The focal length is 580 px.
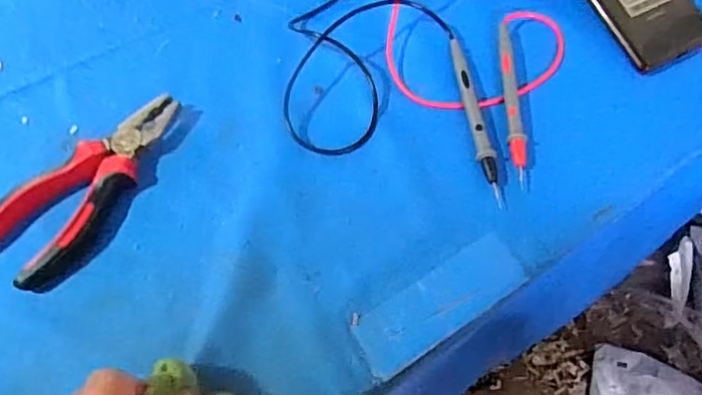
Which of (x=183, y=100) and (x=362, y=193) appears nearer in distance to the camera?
(x=362, y=193)

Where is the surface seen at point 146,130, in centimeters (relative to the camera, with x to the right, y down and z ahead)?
(-14.5, -4.7, 44.4)

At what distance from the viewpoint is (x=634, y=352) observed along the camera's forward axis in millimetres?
899

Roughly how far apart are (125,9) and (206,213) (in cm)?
22.1

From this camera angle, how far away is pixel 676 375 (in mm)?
876

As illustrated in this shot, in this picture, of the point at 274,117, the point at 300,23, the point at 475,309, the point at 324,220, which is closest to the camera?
the point at 475,309

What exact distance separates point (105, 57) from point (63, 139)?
7.9 centimetres

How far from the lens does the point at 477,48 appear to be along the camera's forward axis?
0.470 m

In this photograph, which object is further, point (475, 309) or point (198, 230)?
point (198, 230)

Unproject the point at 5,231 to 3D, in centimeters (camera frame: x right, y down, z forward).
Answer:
(-23.0, 2.4, 42.2)

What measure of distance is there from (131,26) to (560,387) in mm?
800

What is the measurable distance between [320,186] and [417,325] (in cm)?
12.1

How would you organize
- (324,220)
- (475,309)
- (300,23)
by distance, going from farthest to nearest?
(300,23) → (324,220) → (475,309)

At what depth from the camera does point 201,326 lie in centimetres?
37.6

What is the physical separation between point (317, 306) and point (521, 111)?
20.3cm

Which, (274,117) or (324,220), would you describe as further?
(274,117)

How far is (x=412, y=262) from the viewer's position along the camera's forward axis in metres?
0.379

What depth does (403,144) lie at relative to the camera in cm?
42.8

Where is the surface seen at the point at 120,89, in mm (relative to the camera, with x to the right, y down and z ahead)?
(-176, -83, 484)

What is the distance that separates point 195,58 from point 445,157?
0.222 metres

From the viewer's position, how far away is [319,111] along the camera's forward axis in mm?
445

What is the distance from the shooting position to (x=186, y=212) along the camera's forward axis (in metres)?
0.420

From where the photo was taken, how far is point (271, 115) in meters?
0.447
